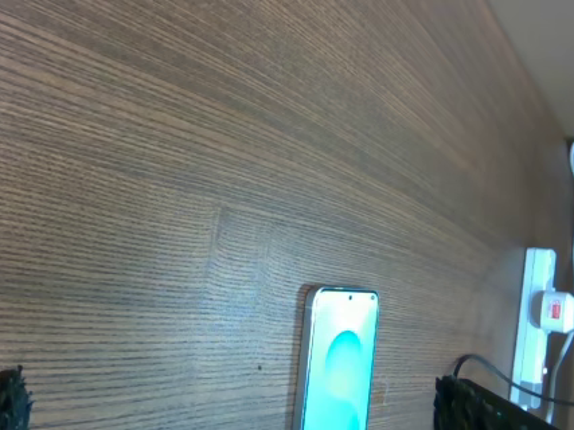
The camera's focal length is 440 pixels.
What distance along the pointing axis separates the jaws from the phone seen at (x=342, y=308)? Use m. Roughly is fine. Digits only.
0.15
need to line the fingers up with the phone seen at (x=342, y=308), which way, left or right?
right
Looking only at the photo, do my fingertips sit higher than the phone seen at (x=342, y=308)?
no
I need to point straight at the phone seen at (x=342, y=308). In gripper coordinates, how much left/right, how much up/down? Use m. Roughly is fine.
0.06 right and 0.08 down
